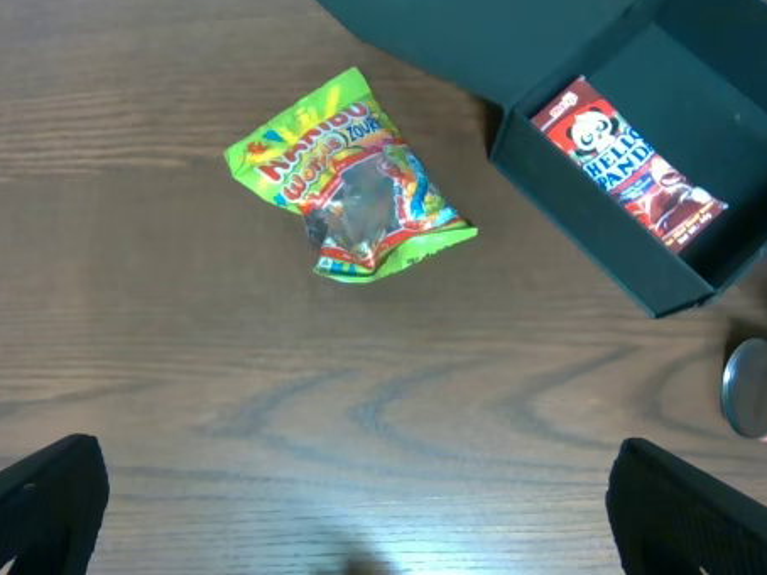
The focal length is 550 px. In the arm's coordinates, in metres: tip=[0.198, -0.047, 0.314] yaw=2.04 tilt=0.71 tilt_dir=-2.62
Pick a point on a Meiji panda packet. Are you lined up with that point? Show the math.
Meiji panda packet: at (578, 120)
Spot straight below the gripper: (368, 427)
Gap right in the image ≈ 0.154 m
Gap up in the image ≈ 0.217 m
Image right, in the arm's axes = (cos(yaw), sin(yaw)) = (cos(2.04), sin(2.04)) = (-0.452, 0.892)
Image up, in the arm's axes = (-sin(yaw), cos(yaw)) = (-0.892, -0.452)
Move = gap right × image right + gap up × image up = 0.154 × (-0.452, 0.892) + 0.217 × (-0.892, -0.452) = (-0.263, 0.039) m
Goal = tip + move = (0.198, -0.047) + (-0.263, 0.039) = (-0.065, -0.008) m
Distance to move = √((-0.263)² + 0.039²) = 0.266 m
Lined up (within 0.02 m)? 0.266 ≥ 0.02, so no
